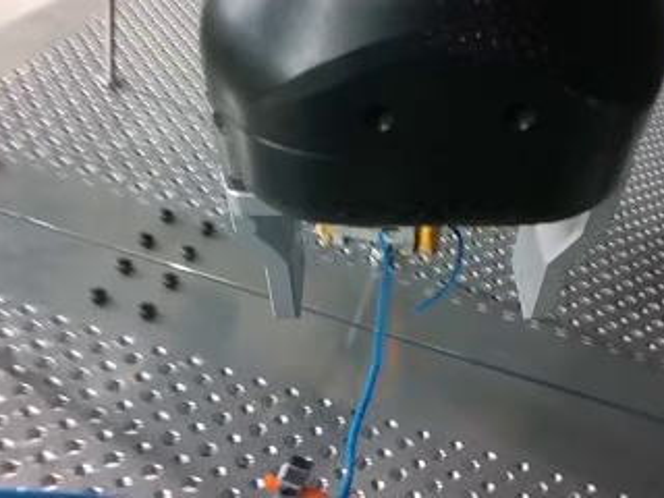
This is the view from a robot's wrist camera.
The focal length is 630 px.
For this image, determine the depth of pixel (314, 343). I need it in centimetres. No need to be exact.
I'd estimate 39 cm.
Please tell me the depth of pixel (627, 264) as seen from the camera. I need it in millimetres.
I'd estimate 533 mm.
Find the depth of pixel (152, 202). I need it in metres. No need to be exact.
0.47 m.
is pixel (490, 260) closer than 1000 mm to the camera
yes
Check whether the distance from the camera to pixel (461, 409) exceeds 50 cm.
no
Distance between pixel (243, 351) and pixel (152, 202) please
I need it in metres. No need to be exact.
approx 0.15 m
